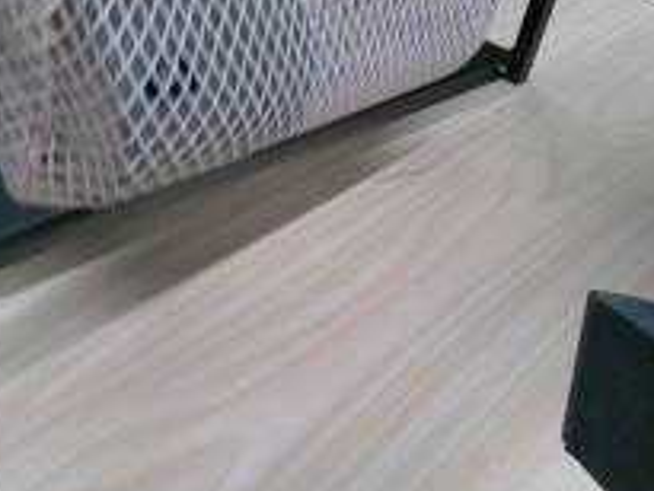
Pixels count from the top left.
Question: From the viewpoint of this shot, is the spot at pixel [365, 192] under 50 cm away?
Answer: yep

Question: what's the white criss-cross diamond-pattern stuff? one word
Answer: Netting

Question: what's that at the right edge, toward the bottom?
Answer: It's a dark, angular block-like piece, probably part of the gripper.

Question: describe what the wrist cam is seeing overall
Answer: A pale surface with a wood-grain pattern fills most of the view. At the top left, something wrapped in white mesh sits on a dark frame that casts a shadow, and a dark blocky piece pokes in at the lower right. The image is a bit blurry.

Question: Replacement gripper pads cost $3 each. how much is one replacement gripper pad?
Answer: $3 each

